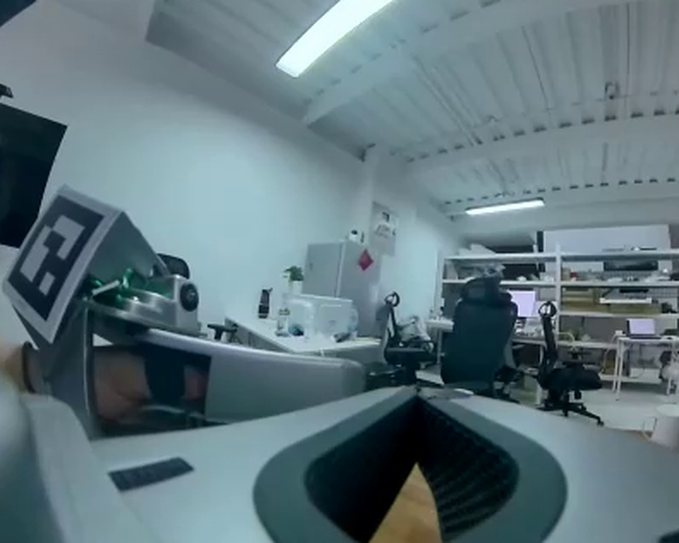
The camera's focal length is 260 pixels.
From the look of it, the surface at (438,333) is 3.61 m from the camera.
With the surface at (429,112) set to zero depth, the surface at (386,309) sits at 0.76 m.
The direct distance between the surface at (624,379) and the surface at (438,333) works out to 2.63 m.
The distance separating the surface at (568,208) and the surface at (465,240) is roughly 1.94 m.
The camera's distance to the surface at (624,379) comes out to 1.72 m.
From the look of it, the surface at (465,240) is 4.40 m from the camera.
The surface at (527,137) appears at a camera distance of 2.00 m.
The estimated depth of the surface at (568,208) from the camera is 2.88 m.
